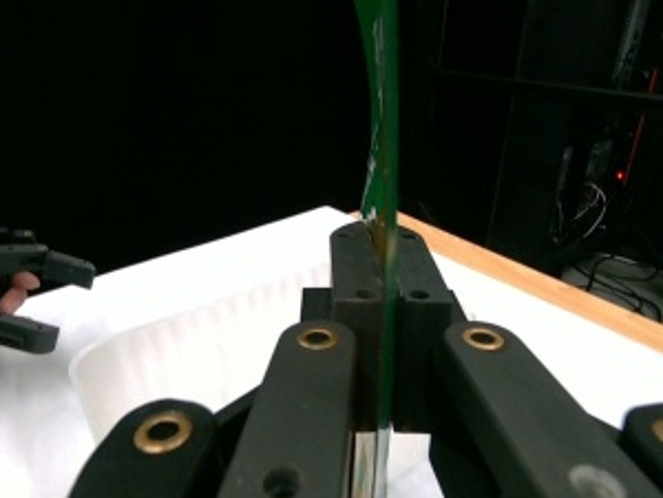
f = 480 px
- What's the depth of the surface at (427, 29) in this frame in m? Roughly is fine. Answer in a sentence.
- The surface at (427, 29) appears at a camera distance of 1.5 metres.
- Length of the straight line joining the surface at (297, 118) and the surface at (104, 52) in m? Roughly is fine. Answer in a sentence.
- In the real scene, the surface at (297, 118) and the surface at (104, 52) are separated by 0.6 metres, point to point.
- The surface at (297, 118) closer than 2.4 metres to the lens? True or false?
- True.
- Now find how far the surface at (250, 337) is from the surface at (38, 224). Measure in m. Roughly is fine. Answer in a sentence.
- The surface at (38, 224) and the surface at (250, 337) are 1.0 metres apart.
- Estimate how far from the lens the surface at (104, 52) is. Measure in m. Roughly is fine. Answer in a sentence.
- The camera depth at the surface at (104, 52) is 1.1 metres.
